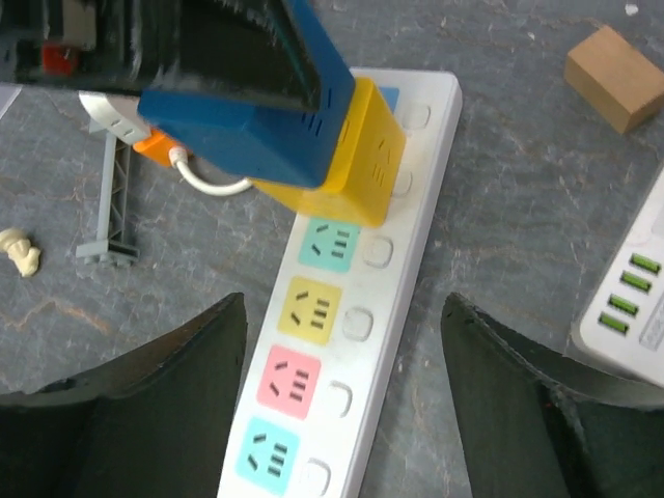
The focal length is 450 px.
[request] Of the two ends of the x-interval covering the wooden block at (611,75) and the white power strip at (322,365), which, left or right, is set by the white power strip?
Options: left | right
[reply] left
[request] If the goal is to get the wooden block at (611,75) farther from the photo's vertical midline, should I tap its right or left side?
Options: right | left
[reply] left
